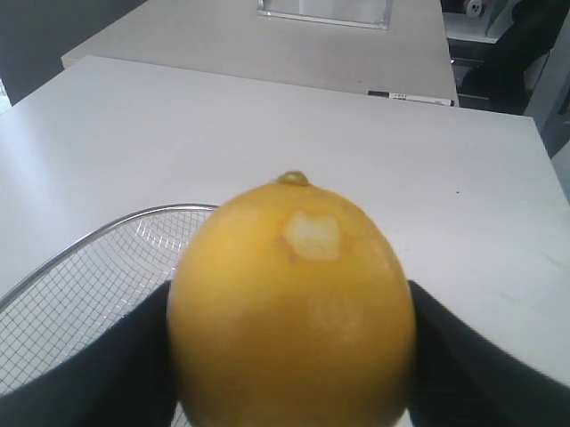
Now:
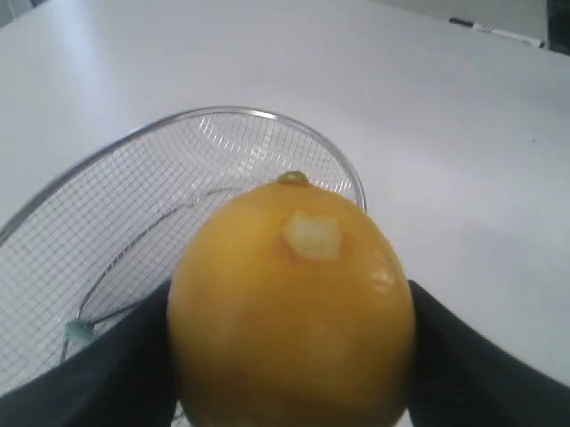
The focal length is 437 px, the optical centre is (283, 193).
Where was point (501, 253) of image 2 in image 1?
[446, 304]
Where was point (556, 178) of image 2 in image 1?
[484, 223]
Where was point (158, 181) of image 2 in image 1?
[100, 293]
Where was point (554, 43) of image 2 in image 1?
[463, 100]
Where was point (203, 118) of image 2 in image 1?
[140, 221]
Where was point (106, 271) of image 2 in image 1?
hidden
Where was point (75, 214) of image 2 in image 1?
[13, 344]
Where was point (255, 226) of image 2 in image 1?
moved
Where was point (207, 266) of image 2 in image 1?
moved
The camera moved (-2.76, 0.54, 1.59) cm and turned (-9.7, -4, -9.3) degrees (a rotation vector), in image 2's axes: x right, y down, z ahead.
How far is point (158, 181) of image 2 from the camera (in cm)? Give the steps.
In image 1: (100, 293)
Lens distortion: small
With the camera's turn undone = (100, 293) rotated by (9.7, 4, 9.3) degrees = (131, 189)
Parallax in x = 131 - 158 = -27 px
Pixels from centre = 131 - 283 = -152 px
Depth = (focal length × move right - pixels from centre × move ahead) / parallax = (437 × (-2.76) - (-152) × 1.59) / (-27) = (-1206.12 - (-241.68)) / (-27) = -964.44 / (-27) = 35.7 cm
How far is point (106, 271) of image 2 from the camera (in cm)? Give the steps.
In image 1: hidden, so can't triangulate
Depth by eye ≈ 32.7 cm
